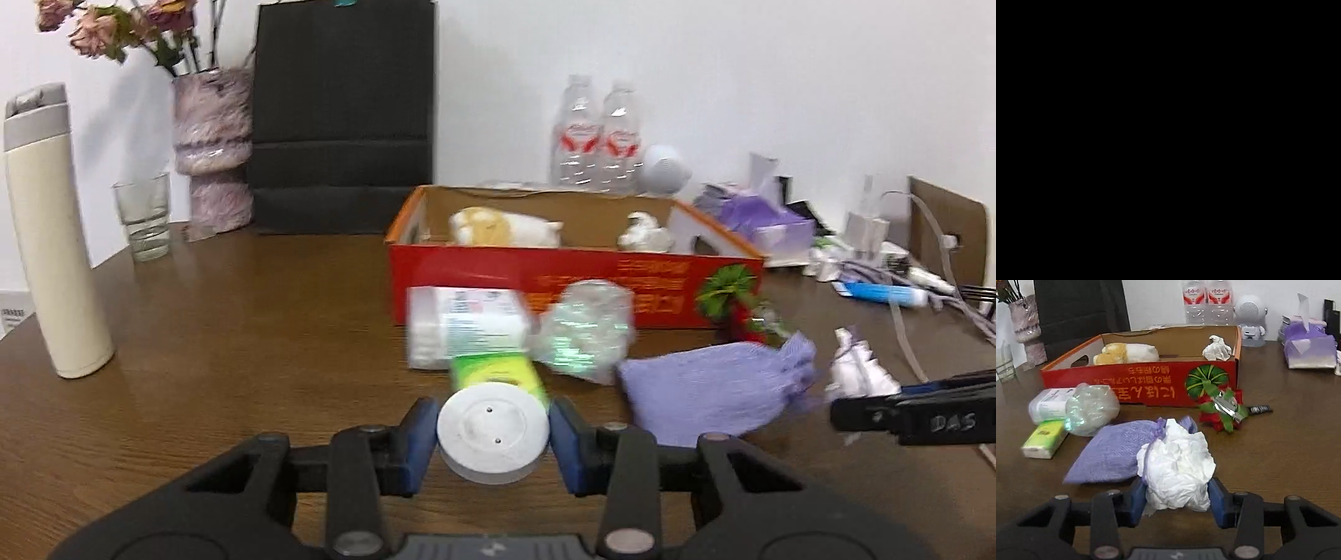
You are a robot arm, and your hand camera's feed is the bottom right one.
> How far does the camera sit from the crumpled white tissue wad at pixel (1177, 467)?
About 0.132 m.
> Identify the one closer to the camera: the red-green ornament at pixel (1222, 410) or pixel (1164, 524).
Pixel (1164, 524).
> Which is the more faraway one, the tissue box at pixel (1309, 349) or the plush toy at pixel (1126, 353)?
The plush toy.
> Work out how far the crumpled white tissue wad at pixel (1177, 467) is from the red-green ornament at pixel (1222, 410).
About 0.157 m.
